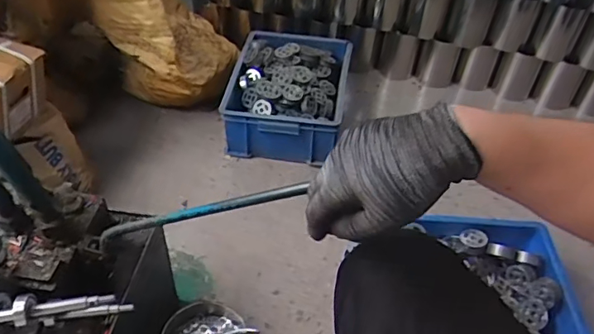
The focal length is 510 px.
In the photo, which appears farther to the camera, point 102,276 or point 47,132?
point 47,132

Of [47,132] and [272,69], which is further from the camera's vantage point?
[272,69]

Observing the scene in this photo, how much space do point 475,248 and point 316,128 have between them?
0.479 meters

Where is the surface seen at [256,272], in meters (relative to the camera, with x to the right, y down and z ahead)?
(-0.085, 0.224, 1.089)

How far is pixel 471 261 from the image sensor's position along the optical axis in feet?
3.368

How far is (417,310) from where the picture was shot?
0.501 m

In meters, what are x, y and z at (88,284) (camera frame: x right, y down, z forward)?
(-0.306, 0.173, 0.755)

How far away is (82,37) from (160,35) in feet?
1.069

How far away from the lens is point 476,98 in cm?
173.7

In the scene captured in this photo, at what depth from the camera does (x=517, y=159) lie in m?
0.397

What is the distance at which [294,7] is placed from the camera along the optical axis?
1710 millimetres

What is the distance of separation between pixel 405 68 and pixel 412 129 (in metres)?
1.357

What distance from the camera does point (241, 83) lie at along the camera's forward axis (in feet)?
4.537

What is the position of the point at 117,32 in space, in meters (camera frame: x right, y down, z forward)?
(-0.441, -0.330, 1.258)

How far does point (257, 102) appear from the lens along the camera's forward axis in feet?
4.336

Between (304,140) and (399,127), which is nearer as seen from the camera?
(399,127)

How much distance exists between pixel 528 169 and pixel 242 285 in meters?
0.771

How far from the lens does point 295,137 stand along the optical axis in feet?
4.273

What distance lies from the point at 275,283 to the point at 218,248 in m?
0.145

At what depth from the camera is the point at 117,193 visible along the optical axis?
47.95 inches

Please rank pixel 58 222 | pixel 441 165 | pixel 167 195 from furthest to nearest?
pixel 167 195
pixel 58 222
pixel 441 165

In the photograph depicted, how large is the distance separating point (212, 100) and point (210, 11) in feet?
1.235

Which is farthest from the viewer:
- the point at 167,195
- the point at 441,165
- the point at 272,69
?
the point at 272,69
